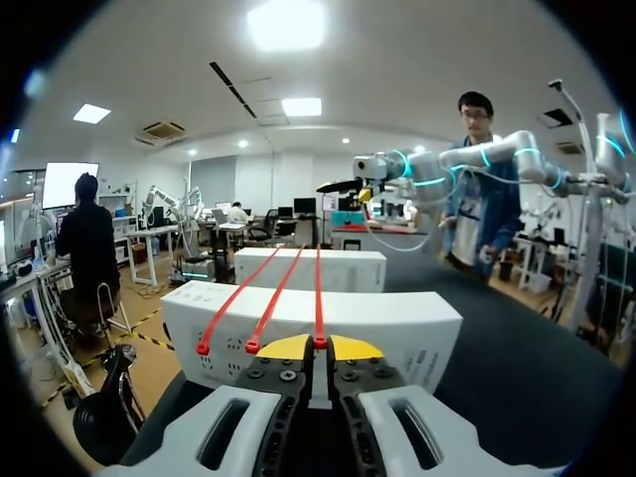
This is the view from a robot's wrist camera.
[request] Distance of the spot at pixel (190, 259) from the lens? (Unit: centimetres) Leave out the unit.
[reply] 234.1
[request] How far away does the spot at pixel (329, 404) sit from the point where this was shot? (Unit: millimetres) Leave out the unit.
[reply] 165
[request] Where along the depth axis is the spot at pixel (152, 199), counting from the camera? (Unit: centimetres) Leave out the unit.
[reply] 192.2
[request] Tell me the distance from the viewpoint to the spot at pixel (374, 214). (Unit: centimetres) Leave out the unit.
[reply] 547.1
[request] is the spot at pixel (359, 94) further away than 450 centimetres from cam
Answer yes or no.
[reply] No
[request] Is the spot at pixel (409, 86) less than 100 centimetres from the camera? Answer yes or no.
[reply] No
